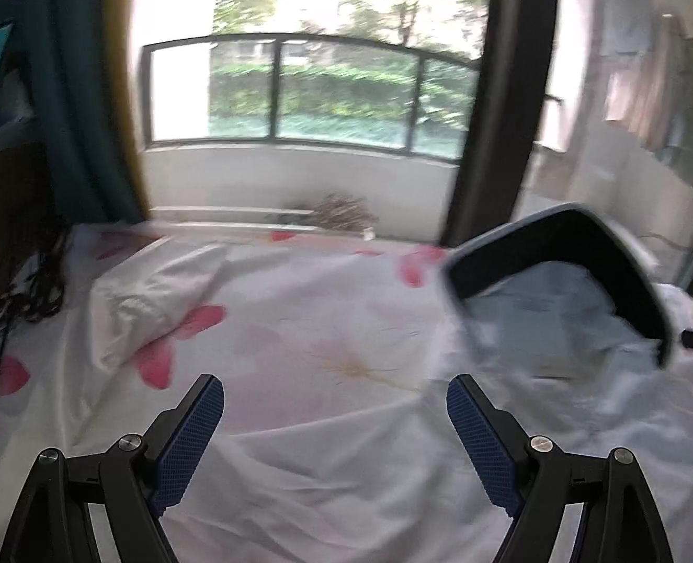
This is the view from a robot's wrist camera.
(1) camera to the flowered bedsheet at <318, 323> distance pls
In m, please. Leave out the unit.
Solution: 0.222
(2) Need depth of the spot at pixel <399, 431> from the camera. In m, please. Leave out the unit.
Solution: 0.160
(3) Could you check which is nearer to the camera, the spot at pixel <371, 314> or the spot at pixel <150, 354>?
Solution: spot at pixel <150, 354>
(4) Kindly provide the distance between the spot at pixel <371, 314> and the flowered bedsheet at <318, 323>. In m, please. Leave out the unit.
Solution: 0.041
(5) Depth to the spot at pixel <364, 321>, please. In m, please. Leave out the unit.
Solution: 0.231
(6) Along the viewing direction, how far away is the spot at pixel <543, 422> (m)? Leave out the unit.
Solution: 0.154
